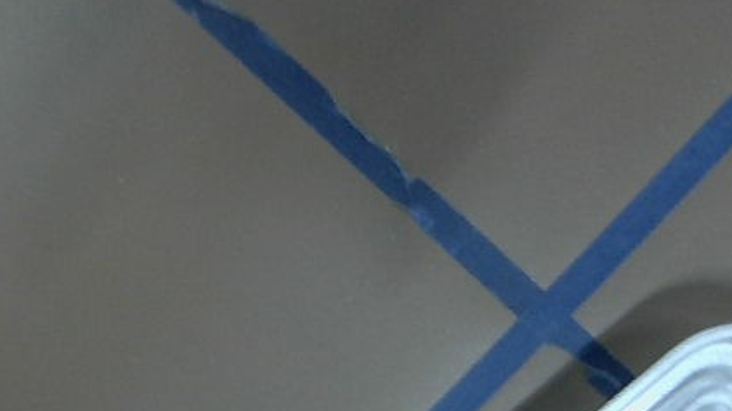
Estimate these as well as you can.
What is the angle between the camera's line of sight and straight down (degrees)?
5 degrees.

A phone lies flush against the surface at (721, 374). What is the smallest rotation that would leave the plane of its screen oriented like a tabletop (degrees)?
1 degree.

